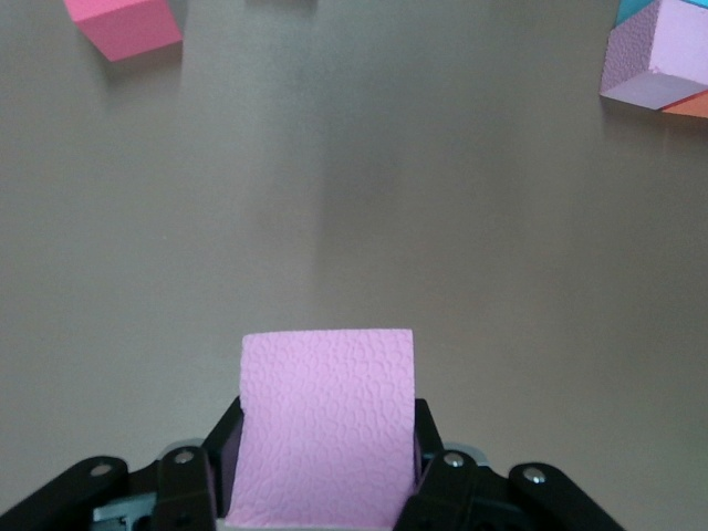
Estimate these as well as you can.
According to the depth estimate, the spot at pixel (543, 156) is 40.0 centimeters from the camera.
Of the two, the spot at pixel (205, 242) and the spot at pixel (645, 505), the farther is the spot at pixel (645, 505).
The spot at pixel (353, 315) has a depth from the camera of 38.3 centimeters.
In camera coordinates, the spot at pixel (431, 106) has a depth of 38.2 centimeters.
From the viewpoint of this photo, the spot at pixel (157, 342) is 36.0 centimeters away.
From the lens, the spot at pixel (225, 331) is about 36.8 centimeters away.
